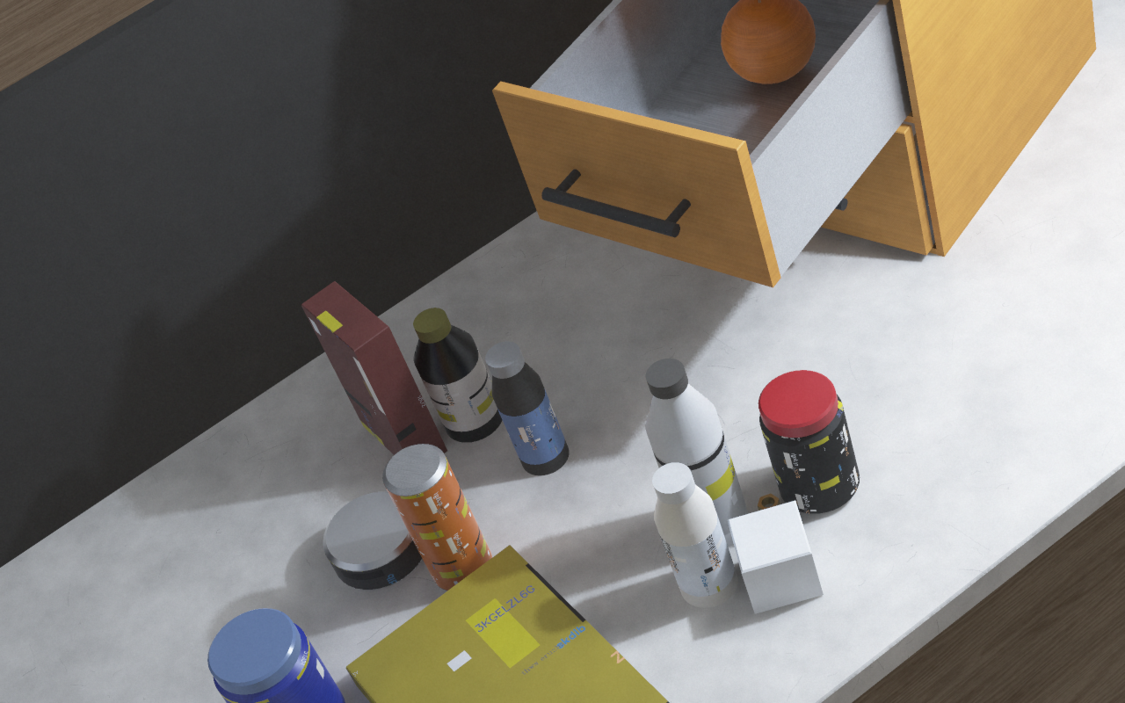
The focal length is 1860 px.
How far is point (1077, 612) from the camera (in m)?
2.39
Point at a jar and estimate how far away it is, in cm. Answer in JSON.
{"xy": [269, 662], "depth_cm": 139.6}
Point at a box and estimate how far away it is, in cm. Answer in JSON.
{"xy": [371, 370], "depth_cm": 155.8}
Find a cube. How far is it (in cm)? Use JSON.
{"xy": [774, 557], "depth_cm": 140.6}
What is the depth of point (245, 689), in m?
1.39
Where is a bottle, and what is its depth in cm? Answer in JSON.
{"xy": [693, 538], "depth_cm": 140.0}
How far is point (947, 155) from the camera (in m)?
1.61
